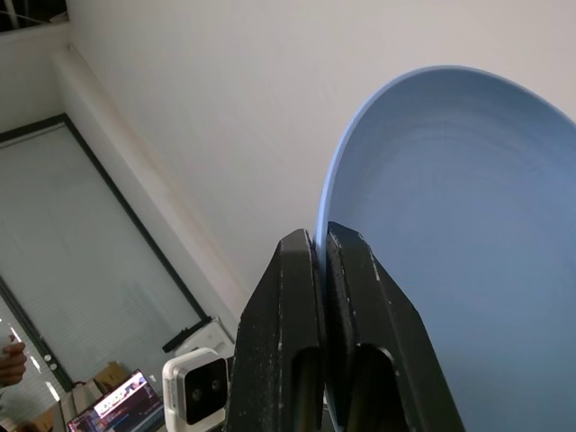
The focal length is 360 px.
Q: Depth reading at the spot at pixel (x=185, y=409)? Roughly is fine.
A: 24 cm.
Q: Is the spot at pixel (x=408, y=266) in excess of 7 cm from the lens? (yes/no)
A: Yes.
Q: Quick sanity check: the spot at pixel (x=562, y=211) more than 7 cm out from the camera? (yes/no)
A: Yes.
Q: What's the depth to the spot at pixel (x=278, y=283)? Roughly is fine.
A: 7 cm.
